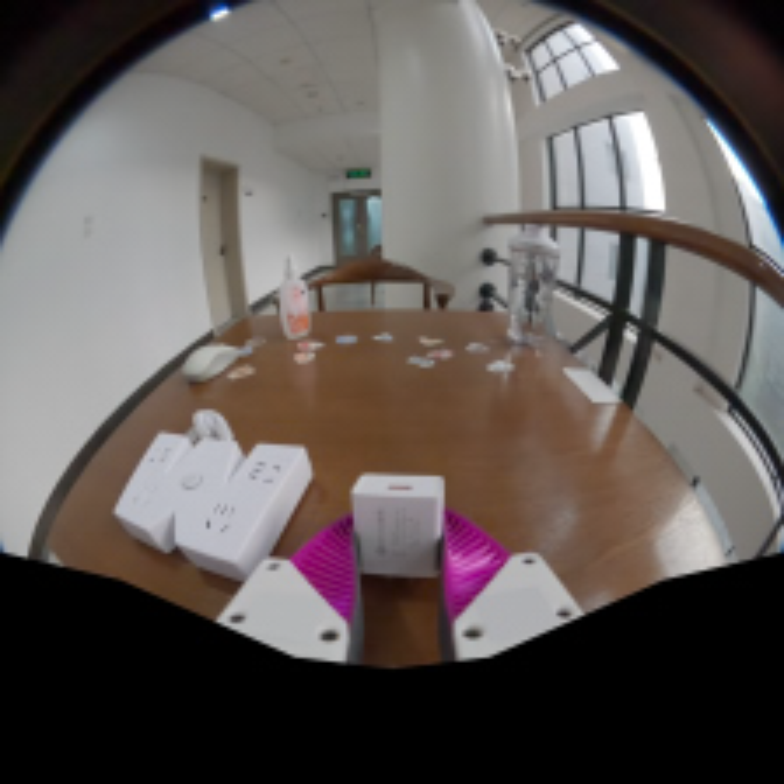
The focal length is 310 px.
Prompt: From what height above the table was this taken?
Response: 18.2 centimetres

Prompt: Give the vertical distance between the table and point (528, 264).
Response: 14.3 centimetres

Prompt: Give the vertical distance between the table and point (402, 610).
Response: 0.0 centimetres

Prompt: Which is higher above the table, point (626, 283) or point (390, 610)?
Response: point (626, 283)

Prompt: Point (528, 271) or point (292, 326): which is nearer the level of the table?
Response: point (292, 326)

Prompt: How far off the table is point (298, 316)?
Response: 4.2 centimetres

